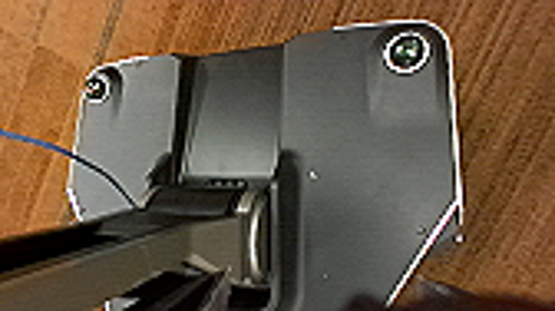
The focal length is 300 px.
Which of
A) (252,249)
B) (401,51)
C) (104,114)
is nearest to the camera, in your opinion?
(252,249)

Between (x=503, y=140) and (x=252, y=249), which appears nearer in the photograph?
(x=252, y=249)

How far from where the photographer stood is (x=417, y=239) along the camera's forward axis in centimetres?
36.1

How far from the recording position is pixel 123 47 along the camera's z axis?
880 millimetres

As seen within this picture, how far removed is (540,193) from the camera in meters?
0.57

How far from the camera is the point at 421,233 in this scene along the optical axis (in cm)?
36.4

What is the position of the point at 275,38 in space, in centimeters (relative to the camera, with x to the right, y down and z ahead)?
(-0.3, -28.7, 73.1)

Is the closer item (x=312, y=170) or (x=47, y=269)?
(x=47, y=269)

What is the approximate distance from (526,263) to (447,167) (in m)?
0.40

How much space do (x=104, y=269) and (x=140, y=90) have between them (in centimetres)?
42.1

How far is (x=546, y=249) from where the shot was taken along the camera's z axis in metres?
0.57

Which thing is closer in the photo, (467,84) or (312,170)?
(312,170)

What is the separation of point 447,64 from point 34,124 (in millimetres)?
1200

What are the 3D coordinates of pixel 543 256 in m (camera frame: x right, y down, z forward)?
(0.509, 0.193, 0.569)

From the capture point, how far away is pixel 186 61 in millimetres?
528

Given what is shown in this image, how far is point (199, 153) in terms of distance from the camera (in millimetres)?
511

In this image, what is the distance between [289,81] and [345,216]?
0.21 meters

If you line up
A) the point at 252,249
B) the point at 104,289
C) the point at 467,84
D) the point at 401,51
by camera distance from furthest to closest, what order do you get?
the point at 467,84
the point at 401,51
the point at 252,249
the point at 104,289

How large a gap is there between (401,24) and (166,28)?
2.190 ft

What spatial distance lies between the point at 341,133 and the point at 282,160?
8.9cm

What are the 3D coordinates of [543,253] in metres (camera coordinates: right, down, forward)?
(0.509, 0.187, 0.569)

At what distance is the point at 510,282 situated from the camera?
58.3 cm

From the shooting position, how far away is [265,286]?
1.211ft
